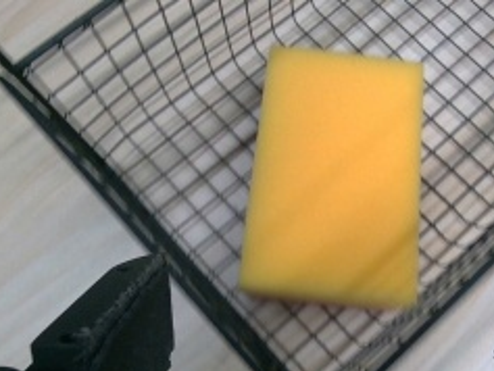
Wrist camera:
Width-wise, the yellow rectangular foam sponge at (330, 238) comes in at 6.7 cm.
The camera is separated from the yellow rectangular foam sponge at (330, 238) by 17.5 cm.
